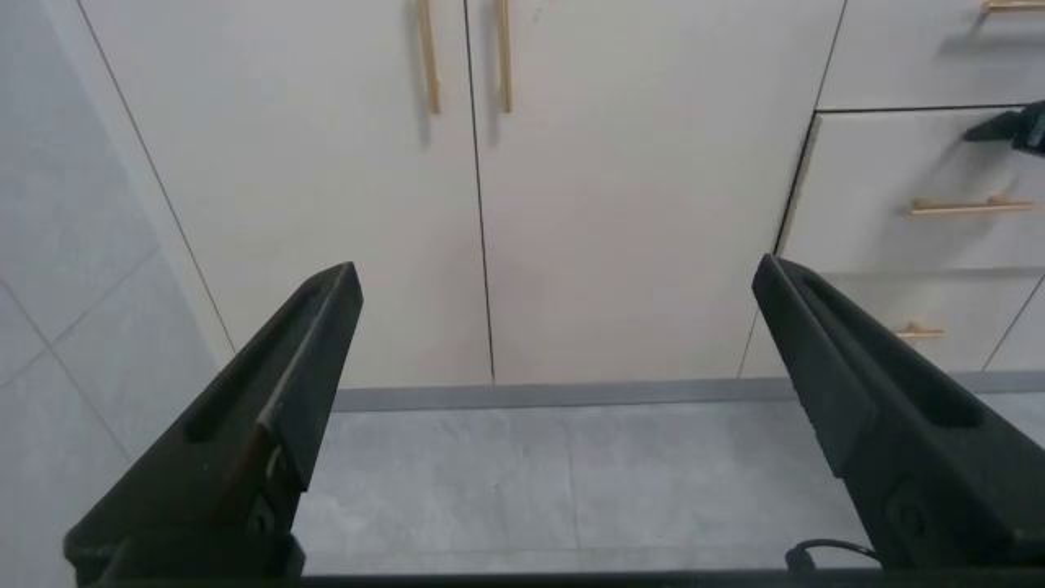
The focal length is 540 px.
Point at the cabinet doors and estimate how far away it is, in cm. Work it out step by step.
Pixel: (489, 195)
Edge pixels: (482, 191), (784, 191)
Span in the image = 784 − 482 = 302 px
Real span ≈ 39.4 cm
Depth = focal length × real span / span in the image = 540 × 39.4 / 302 = 70.5 cm
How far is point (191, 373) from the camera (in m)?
0.804
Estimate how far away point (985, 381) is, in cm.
95.9
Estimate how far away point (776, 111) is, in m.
0.638
